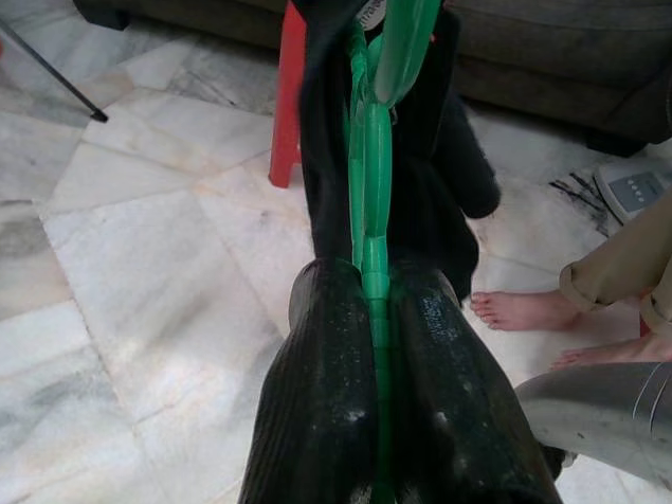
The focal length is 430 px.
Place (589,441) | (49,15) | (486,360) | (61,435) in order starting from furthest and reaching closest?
1. (49,15)
2. (61,435)
3. (589,441)
4. (486,360)

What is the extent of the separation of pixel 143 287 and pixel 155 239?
0.382 feet

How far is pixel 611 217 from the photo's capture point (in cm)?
116.2

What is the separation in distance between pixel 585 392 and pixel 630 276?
517 millimetres

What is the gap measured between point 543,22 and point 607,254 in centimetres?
51.2

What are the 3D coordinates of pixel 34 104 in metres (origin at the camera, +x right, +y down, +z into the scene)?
(-0.789, -0.387, 1.128)

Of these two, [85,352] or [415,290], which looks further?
[85,352]

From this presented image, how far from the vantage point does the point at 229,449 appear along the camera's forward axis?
0.781 meters

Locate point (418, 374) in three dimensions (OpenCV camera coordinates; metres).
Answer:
(0.012, 0.017, 0.060)

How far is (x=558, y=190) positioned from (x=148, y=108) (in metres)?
1.149

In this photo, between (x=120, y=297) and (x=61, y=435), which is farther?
(x=120, y=297)

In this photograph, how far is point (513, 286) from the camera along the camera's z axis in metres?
1.019

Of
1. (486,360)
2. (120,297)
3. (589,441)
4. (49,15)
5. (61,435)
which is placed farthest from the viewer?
(49,15)

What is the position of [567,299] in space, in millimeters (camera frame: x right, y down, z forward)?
(463, 94, 851)

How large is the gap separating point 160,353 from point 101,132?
618 mm

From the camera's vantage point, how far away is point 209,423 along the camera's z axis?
2.619 feet

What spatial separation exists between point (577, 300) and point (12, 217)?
1.218 m

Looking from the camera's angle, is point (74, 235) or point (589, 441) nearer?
point (589, 441)

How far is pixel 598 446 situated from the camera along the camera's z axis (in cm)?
36.0

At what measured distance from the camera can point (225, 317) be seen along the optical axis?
894mm

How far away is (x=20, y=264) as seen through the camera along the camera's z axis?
0.911 meters

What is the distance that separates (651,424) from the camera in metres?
0.309

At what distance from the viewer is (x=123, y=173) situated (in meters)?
1.044
